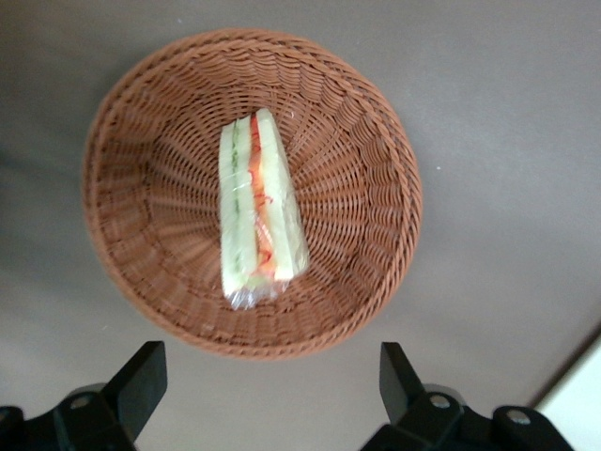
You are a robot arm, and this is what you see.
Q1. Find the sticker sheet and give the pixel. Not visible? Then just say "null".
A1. null

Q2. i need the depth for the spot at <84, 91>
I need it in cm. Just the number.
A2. 33.5

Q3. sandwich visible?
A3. Yep.

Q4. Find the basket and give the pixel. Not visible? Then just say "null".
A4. <142, 188>

